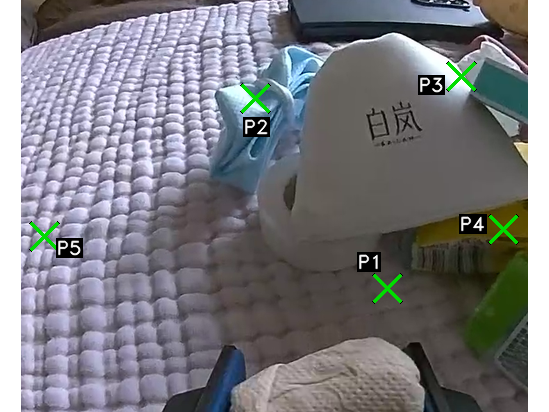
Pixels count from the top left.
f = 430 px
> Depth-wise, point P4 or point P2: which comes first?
point P4
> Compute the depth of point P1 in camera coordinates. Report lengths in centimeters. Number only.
14.9
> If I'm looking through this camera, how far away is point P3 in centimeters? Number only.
14.9
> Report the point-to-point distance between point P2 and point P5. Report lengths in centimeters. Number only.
11.2
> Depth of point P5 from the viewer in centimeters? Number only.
17.7
